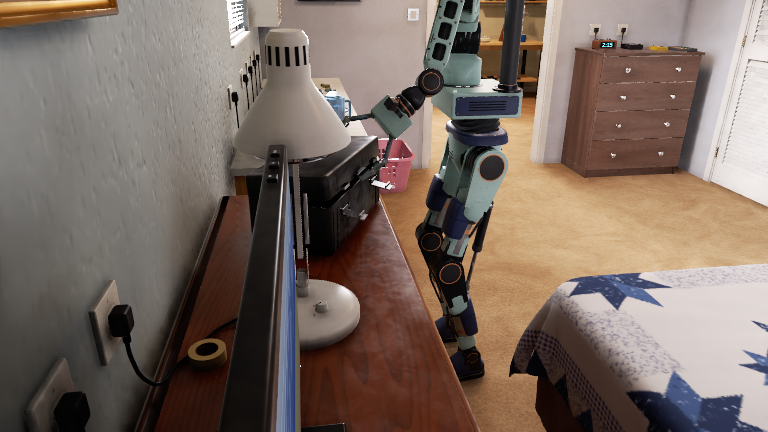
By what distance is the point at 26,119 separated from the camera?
1.794ft

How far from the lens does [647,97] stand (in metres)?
4.05

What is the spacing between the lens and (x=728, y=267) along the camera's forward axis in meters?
1.65

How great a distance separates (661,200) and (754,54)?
116.4 cm

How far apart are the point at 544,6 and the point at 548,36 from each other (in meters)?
3.78

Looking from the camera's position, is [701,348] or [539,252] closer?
[701,348]

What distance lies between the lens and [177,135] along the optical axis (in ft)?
3.94

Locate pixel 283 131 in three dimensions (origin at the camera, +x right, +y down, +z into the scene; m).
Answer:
(-0.144, -0.121, 0.775)

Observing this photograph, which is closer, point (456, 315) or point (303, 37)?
point (303, 37)

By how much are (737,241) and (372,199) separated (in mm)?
2688

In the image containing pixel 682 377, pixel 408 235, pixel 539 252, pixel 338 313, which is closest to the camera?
pixel 338 313

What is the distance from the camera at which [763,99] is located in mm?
3666

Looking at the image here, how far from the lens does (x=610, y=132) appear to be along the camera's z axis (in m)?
4.11

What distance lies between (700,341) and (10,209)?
54.95 inches

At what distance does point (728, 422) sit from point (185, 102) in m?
1.36

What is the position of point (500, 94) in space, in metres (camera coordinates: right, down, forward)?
(0.349, -0.364, 1.618)

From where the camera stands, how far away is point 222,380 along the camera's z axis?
33.72 inches

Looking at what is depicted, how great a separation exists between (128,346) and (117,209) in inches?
7.93

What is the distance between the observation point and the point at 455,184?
1965 millimetres

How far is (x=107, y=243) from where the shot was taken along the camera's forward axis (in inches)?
29.50

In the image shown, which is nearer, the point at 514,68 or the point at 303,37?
the point at 303,37

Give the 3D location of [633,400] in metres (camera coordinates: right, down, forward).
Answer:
(0.540, 0.399, 1.168)

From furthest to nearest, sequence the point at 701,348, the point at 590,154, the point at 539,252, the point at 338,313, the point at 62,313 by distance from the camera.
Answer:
the point at 590,154 > the point at 539,252 > the point at 701,348 > the point at 338,313 > the point at 62,313
